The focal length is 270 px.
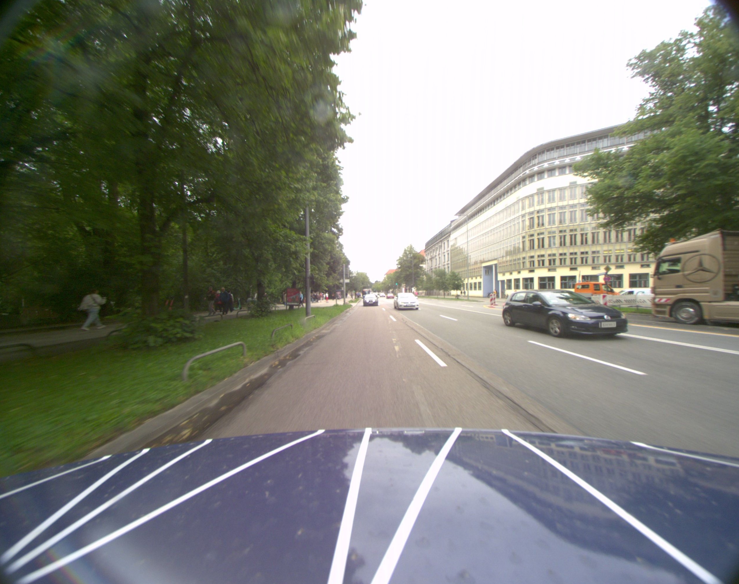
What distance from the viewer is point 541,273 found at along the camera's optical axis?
134 feet

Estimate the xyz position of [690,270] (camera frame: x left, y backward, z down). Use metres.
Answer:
(-13.47, -11.19, -0.88)

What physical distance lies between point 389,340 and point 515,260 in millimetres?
45138

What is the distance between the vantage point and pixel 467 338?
30.1 ft

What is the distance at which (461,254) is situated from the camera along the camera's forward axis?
71.1 meters

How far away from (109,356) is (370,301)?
990 inches

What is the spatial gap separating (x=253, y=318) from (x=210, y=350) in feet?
23.7

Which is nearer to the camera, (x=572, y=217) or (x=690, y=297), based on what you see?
(x=690, y=297)

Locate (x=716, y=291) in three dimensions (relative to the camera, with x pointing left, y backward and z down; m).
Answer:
(-13.43, -10.33, 0.01)

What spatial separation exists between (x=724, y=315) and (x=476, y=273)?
54.2 metres

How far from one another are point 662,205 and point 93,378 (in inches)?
995

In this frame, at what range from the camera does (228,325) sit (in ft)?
39.2

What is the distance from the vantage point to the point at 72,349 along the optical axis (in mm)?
7437

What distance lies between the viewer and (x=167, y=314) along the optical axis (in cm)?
760

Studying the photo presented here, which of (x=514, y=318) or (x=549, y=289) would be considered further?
(x=549, y=289)

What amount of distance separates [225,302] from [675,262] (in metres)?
23.2

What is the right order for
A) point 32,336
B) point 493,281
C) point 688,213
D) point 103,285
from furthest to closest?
point 493,281
point 688,213
point 103,285
point 32,336

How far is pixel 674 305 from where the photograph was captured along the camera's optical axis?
38.5 ft

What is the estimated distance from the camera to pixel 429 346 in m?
8.12

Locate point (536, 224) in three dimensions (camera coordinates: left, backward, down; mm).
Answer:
(-25890, -41430, -10455)

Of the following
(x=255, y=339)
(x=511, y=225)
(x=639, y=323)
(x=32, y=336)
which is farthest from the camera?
(x=511, y=225)

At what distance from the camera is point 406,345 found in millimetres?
8321
